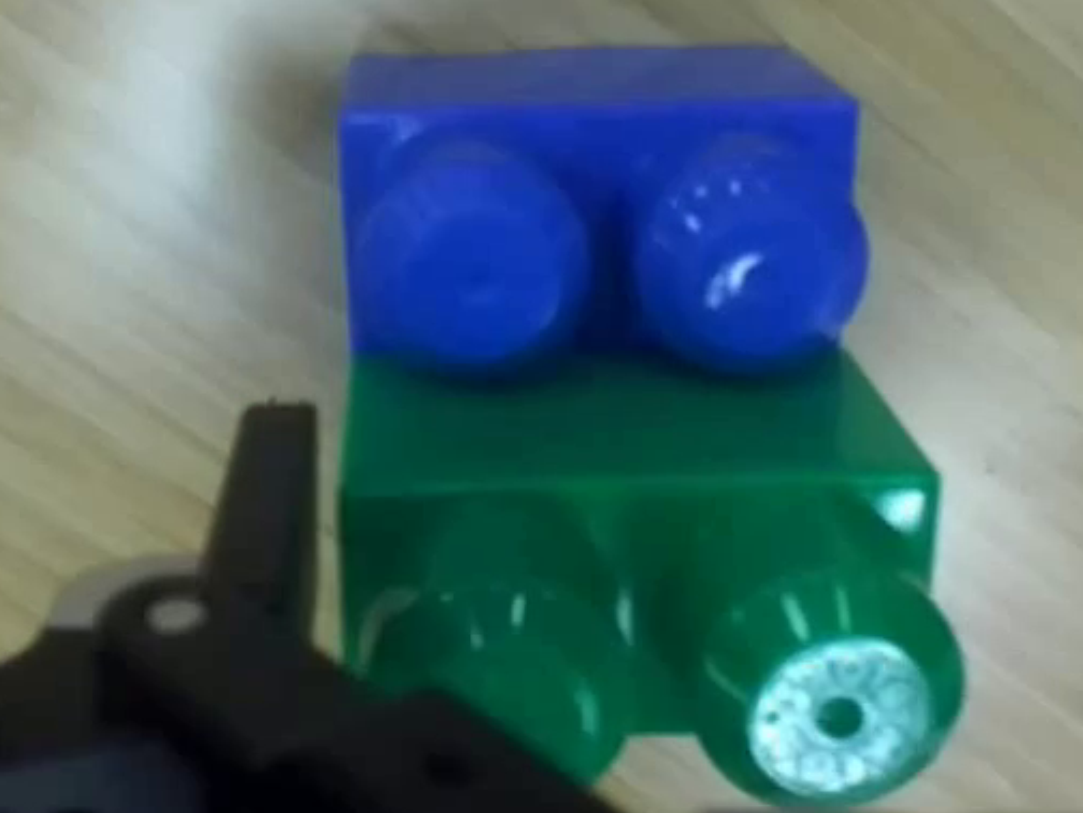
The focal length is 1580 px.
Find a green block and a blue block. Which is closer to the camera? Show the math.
Green block: pixel (637, 534), depth ≈ 15.6 cm
Blue block: pixel (600, 190), depth ≈ 17.6 cm
Depths: 15.6 < 17.6
Closer: green block
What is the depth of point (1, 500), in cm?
24.0
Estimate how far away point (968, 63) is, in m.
0.220
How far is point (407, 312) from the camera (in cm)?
16.5
